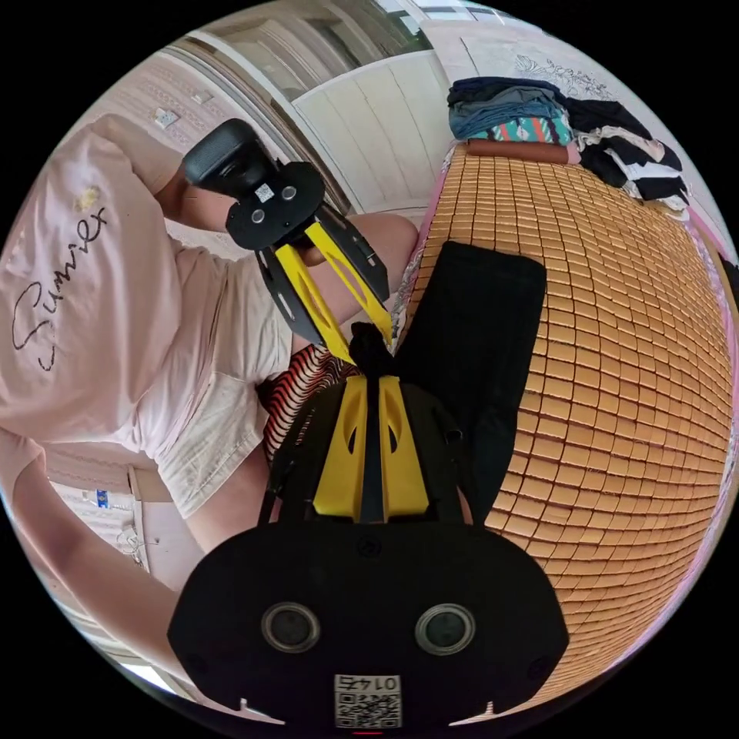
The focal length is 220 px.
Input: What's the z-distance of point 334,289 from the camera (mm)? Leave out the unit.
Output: 357
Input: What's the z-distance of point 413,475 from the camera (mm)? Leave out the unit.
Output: 67
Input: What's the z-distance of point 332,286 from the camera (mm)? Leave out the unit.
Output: 353
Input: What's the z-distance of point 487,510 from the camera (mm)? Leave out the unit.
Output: 190
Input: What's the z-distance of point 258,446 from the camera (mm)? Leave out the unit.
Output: 357
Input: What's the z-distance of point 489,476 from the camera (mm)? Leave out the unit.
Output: 201
